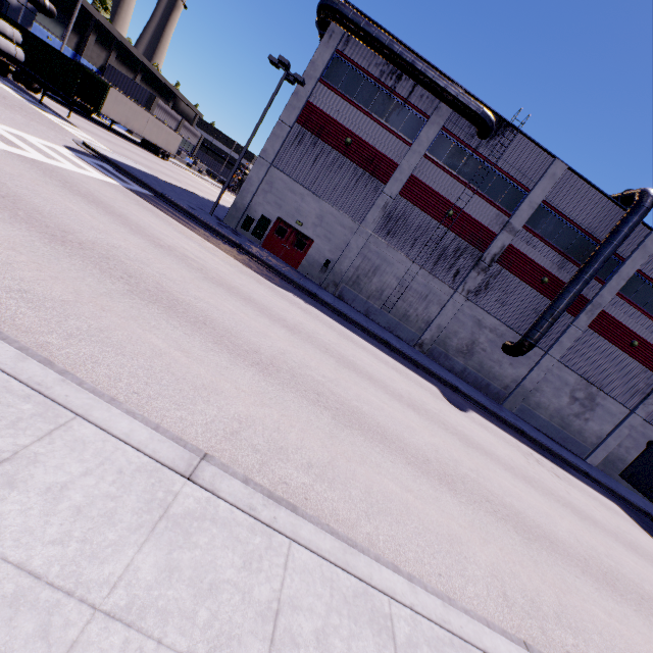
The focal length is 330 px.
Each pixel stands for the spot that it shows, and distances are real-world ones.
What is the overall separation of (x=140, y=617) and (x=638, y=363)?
1239 inches

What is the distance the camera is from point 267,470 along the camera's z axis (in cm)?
452

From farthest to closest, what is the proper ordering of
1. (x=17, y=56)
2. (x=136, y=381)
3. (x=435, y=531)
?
(x=17, y=56) → (x=435, y=531) → (x=136, y=381)

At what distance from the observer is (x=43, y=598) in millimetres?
2018

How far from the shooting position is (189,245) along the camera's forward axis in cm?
1266

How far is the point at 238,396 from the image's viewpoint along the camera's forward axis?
567 cm

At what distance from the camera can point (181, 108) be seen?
66438 millimetres

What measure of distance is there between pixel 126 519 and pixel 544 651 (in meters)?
5.92

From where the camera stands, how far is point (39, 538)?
2.26m

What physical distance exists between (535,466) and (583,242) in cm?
1601

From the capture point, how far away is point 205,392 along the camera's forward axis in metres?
5.23

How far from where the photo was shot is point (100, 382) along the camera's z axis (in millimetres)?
4145

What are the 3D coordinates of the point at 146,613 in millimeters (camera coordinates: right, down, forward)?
(-1236, 1971, 2240)

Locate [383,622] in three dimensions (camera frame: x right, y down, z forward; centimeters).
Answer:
(56, 292, 322)

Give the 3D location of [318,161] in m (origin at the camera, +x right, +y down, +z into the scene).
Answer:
(-0.50, -10.80, 21.39)

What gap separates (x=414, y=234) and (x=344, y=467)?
19415mm

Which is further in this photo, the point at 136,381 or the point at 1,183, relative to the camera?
the point at 1,183

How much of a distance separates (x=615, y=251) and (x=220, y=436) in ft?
83.5

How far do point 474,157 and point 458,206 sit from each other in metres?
3.18

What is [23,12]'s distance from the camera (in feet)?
89.1

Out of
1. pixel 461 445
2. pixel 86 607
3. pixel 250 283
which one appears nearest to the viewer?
pixel 86 607

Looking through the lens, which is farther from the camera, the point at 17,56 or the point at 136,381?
the point at 17,56

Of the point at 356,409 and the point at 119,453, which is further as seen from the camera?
the point at 356,409
